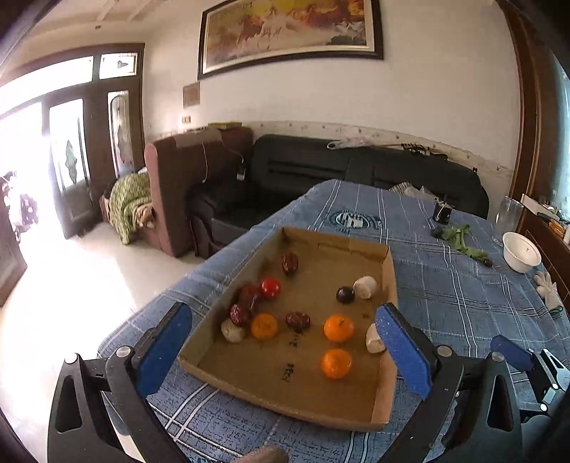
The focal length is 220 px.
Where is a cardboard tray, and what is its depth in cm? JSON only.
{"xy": [390, 270], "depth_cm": 31.4}
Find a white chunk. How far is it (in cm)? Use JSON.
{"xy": [365, 286], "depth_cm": 28.4}
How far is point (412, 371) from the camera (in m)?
0.063
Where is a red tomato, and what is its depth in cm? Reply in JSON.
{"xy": [270, 286], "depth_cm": 28.4}
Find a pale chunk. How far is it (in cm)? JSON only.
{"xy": [232, 331], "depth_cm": 22.7}
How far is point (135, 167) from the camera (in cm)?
259.0
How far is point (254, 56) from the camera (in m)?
1.461
